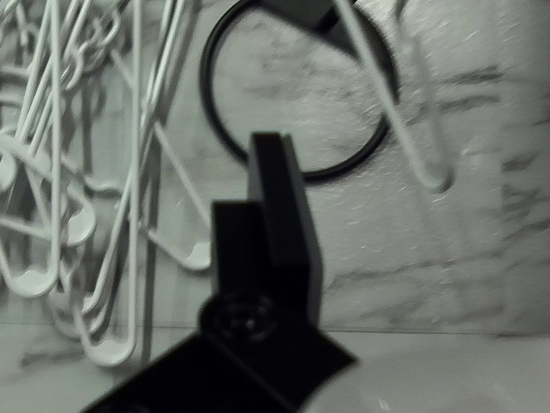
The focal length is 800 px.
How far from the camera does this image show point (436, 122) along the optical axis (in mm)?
698

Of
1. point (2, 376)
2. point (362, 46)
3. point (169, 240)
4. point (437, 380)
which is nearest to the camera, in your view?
point (437, 380)

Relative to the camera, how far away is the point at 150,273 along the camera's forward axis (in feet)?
2.063

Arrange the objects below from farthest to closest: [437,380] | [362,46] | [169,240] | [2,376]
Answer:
[362,46]
[169,240]
[2,376]
[437,380]

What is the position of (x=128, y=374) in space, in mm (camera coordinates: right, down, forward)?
(-113, 129, 615)

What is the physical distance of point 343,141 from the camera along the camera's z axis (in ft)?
2.237

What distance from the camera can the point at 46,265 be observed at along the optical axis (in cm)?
60.9

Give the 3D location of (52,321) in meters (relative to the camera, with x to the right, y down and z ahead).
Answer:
(-0.170, 0.088, 0.605)

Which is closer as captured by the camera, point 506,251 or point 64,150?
point 64,150

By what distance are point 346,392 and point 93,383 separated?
564mm

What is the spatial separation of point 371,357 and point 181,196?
19.9 cm

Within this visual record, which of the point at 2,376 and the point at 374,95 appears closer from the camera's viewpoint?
the point at 2,376

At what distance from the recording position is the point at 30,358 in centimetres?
59.9

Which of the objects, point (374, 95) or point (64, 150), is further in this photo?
point (374, 95)

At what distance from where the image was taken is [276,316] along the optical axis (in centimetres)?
10.4

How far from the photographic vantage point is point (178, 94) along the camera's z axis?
65.0cm

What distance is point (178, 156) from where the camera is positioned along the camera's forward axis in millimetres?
645

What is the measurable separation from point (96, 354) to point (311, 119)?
0.258 meters

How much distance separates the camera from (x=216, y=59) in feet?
2.171

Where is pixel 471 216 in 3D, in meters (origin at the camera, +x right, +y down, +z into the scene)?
(0.162, 0.007, 0.703)

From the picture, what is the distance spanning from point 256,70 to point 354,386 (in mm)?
603

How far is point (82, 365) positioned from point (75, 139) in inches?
6.89

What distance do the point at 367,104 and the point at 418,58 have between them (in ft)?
0.207
